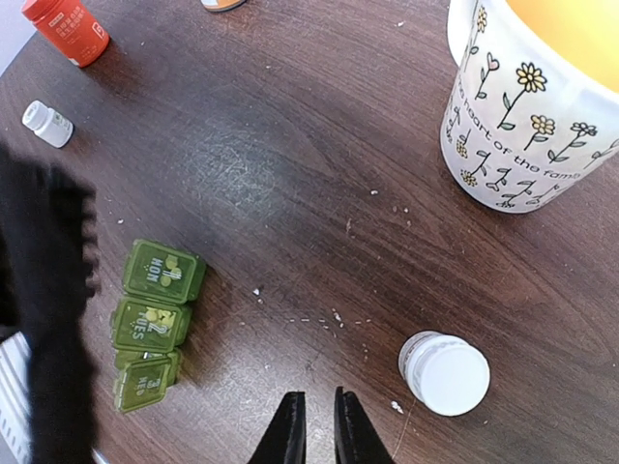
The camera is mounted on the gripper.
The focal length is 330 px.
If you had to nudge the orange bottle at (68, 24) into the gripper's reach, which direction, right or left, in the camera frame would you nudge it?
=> right
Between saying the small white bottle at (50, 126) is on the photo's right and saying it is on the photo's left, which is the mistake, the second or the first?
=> the first
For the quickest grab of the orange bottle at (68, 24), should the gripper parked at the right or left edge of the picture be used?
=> left
